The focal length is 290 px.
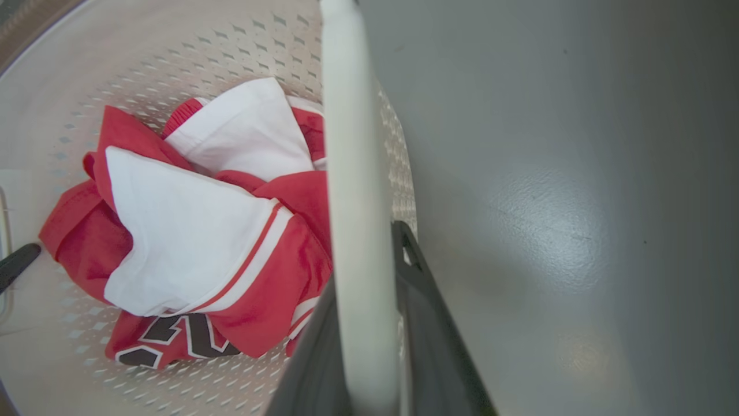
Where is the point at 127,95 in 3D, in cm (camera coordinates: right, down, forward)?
(-16.0, -7.2, 17.8)

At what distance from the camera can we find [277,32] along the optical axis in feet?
0.477

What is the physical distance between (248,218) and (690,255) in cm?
26.5

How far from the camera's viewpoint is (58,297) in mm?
200

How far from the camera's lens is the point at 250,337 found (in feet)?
0.662

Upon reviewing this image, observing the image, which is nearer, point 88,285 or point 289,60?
point 289,60

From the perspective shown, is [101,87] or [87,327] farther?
[87,327]

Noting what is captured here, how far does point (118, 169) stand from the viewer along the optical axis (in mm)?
180

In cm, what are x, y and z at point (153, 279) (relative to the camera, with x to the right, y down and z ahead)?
(-15.8, 5.4, 19.9)

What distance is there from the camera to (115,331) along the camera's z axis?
20.4cm

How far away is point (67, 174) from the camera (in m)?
0.197

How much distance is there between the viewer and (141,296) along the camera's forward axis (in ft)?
0.660

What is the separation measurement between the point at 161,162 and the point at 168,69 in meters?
0.057

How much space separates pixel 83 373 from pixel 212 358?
0.269ft

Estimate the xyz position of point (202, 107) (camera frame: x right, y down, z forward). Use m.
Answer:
(-0.115, -0.067, 0.190)

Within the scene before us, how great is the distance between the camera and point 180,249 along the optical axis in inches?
7.52

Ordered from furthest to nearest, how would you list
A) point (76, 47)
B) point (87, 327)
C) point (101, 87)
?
1. point (87, 327)
2. point (101, 87)
3. point (76, 47)

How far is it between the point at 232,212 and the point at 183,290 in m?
0.074

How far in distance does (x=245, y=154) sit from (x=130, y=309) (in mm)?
147

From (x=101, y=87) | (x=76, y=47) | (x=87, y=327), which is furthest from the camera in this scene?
(x=87, y=327)

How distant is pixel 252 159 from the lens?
0.192 metres

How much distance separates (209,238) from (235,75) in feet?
0.350

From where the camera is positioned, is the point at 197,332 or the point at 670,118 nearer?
the point at 670,118
